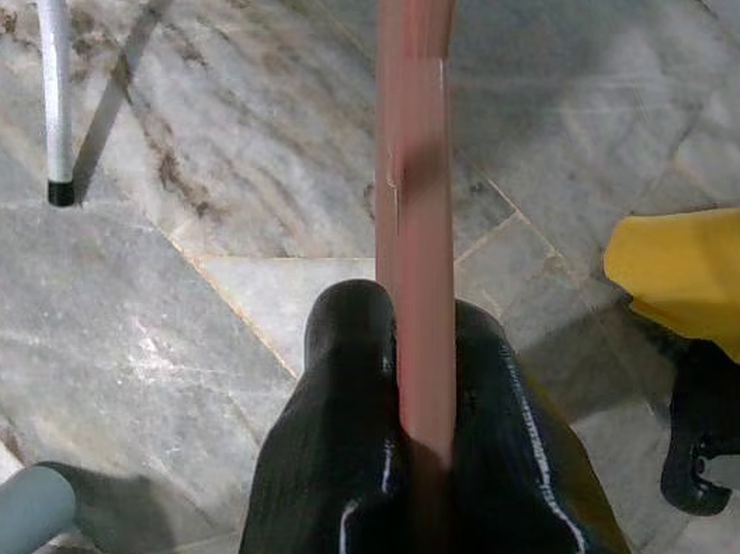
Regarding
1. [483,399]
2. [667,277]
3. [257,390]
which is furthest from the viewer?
[257,390]

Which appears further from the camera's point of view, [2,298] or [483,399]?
[2,298]

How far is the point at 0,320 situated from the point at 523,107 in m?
0.651

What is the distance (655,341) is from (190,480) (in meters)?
0.555

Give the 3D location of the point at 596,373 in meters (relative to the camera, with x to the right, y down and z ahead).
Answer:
(0.257, 0.111, 0.642)

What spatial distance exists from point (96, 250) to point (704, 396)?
2.299 feet

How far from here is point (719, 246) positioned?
1.615ft

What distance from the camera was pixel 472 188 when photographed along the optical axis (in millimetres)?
642

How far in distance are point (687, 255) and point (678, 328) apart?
86 mm

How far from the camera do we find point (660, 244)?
556mm

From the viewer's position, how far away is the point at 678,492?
614mm

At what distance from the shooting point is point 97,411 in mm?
646

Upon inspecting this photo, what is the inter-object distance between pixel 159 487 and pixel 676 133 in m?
0.720

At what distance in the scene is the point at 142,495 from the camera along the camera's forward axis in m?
0.644

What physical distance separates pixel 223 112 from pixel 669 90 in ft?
1.679

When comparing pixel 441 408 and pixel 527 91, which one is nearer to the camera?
pixel 441 408

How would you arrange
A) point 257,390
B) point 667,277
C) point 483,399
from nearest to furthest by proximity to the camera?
1. point 483,399
2. point 667,277
3. point 257,390

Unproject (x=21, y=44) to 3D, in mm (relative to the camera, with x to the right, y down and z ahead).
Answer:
(-403, -270, 647)

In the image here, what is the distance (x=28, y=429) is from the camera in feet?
2.126

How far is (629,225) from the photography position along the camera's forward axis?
2.027ft

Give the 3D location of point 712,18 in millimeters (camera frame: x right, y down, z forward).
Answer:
(395, -298, 649)

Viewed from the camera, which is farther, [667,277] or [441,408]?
[667,277]

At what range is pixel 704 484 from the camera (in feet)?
1.933
